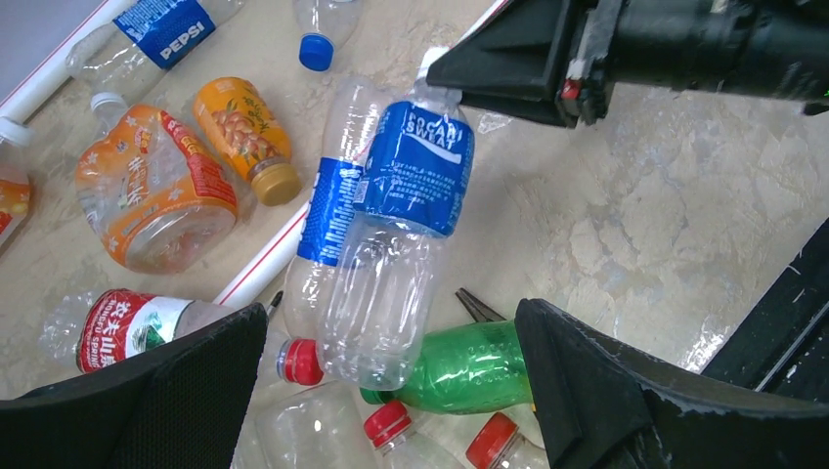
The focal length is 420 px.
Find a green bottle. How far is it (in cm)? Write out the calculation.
Location: (467, 380)
Endpoints: (434, 333), (450, 413)
Size in pixels = √((450 − 434)² + (413 − 333)²) = 82 px
Physical size ≈ 5.4 cm
Depth = focal length × physical size / size in pixels = 420 × 5.4 / 82 = 27.7 cm
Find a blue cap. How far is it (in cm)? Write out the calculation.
Location: (315, 46)
Endpoints: (312, 70), (320, 34)
Size in pixels = √((320 − 312)² + (70 − 34)²) = 37 px
Physical size ≈ 3.3 cm
Depth = focal length × physical size / size in pixels = 420 × 3.3 / 37 = 37.5 cm
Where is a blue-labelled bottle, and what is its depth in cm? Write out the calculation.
Location: (410, 194)
Endpoints: (355, 383), (441, 88)
Size in pixels = √((441 − 355)² + (383 − 88)²) = 307 px
Physical size ≈ 17.5 cm
Depth = focal length × physical size / size in pixels = 420 × 17.5 / 307 = 23.9 cm
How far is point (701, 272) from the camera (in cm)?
31.4
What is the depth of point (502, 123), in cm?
37.4
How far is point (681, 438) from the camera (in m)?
0.063
